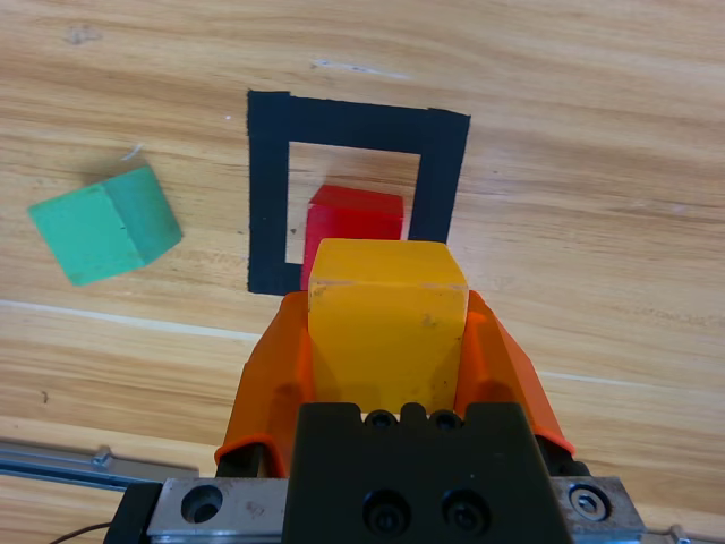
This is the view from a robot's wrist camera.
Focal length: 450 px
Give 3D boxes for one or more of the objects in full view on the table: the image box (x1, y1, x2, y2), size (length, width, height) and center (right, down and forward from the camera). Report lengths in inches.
green block: [28, 167, 181, 286], [1.6, 1.5, 1.6], [-4.6, -0.9, 8.4] in

